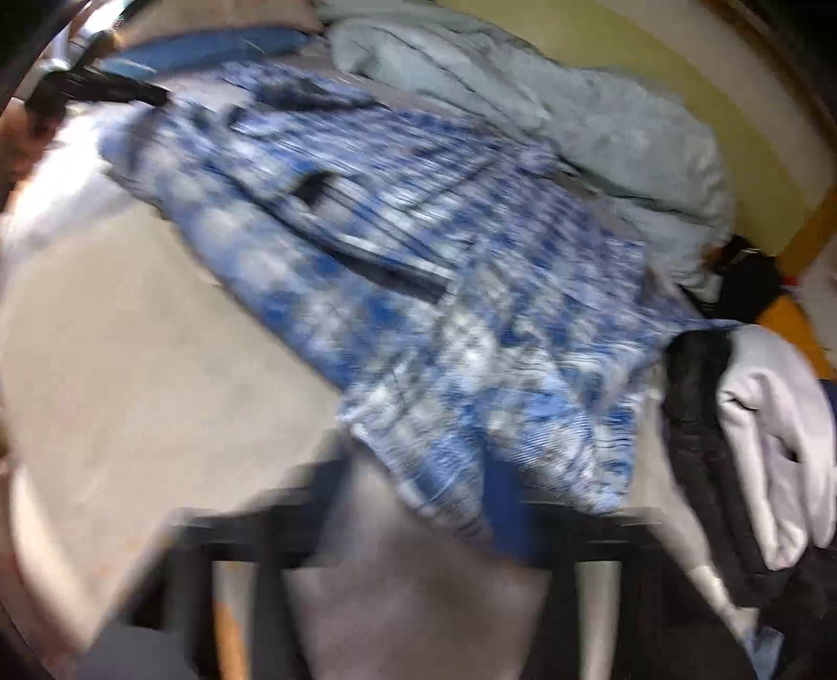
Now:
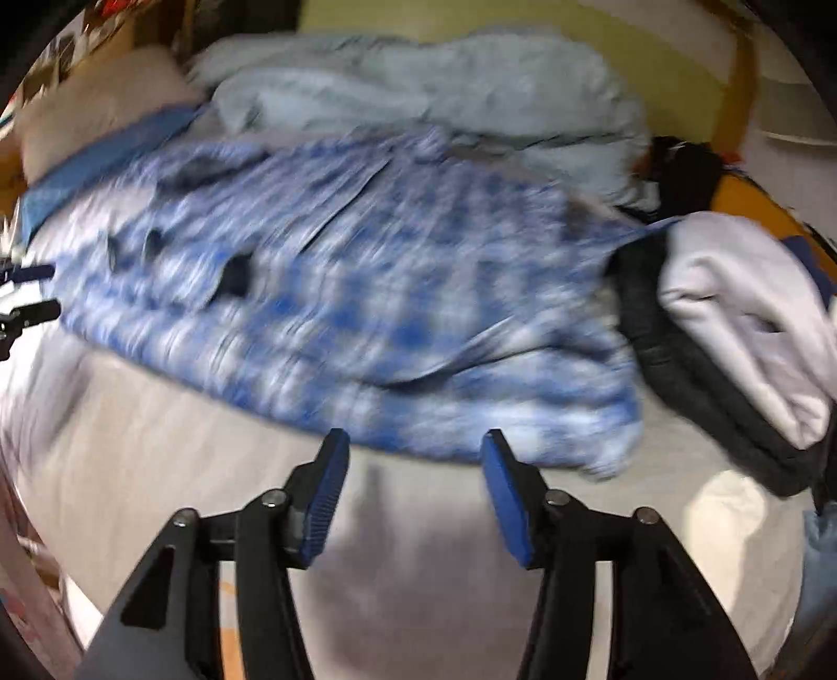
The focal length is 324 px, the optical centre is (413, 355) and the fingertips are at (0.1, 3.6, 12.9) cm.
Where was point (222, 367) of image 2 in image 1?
[268, 270]
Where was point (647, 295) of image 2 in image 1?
[701, 386]
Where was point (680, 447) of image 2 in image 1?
[676, 531]
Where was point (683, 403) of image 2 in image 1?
[694, 494]
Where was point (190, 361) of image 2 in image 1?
[238, 250]
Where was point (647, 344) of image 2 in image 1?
[691, 431]
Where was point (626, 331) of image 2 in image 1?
[670, 411]
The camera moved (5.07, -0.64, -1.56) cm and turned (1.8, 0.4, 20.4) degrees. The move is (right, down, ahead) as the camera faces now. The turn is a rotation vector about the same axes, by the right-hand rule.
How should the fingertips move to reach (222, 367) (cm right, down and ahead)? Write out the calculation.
In image 1: (268, 270)
Lens distortion: too large to triangulate
Depth ~ 18.1 cm
Right of the camera ~ -12.2 cm
Down from the camera ~ 0.8 cm
From the fingertips = (right, down, depth) - fingertips = (-12.2, 0.8, 18.1) - (0.1, 3.6, 12.9) = (-12.3, -2.8, 5.2) cm
If I closed now, would that point be between the fingertips? no
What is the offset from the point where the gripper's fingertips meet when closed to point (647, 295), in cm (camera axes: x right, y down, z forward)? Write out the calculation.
In image 1: (701, 386)
Lens distortion: too large to triangulate
Depth ~ 22.0 cm
Right of the camera ~ 20.1 cm
Down from the camera ~ -5.1 cm
From the fingertips = (right, down, depth) - fingertips = (20.1, -5.1, 22.0) - (0.1, 3.6, 12.9) = (20.0, -8.7, 9.1) cm
If I closed now, would that point be between the fingertips? no
